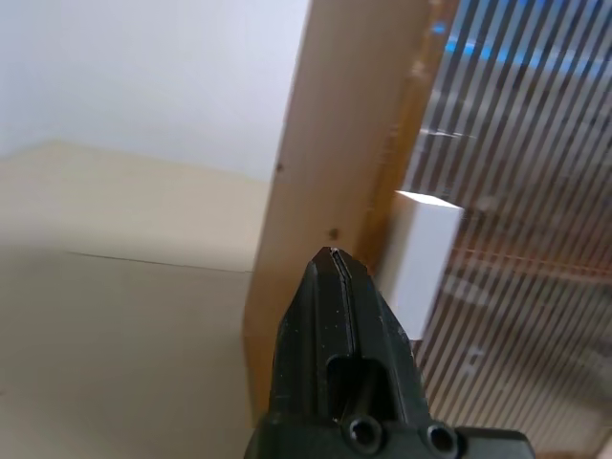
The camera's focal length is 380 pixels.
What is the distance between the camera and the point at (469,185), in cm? Approximately 13.9 cm.
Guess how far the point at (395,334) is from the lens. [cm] Approximately 7.3 cm.
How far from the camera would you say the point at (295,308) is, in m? Approximately 0.080 m.
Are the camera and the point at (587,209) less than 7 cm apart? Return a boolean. False
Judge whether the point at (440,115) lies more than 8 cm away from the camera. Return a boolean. True
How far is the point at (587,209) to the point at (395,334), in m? Approximately 0.136 m.
